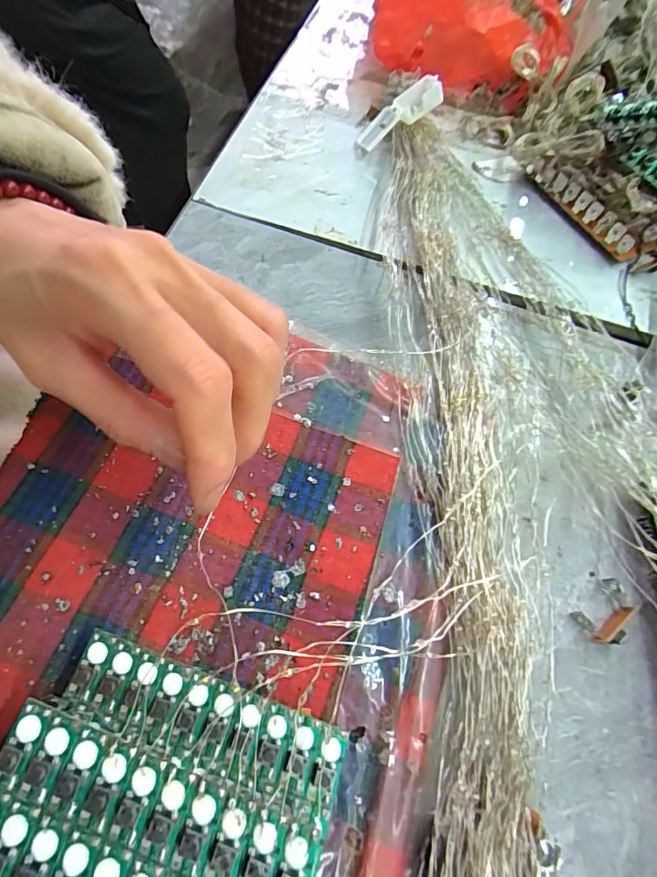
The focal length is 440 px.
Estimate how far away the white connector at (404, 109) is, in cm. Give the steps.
Edge pixels: (356, 149), (441, 83)
Real size ≈ 7.1 cm
Apparent size = √((441 - 356)² + (149 - 83)²) = 108 px
Depth = focal length × real size / apparent size = 440 × 7.1 / 108 = 28.9 cm
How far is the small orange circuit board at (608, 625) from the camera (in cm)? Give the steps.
Edge pixels: (623, 590), (588, 638)
Real size ≈ 2.4 cm
Apparent size = √((623 - 588)² + (638 - 590)²) = 59 px
Depth = focal length × real size / apparent size = 440 × 2.4 / 59 = 17.9 cm
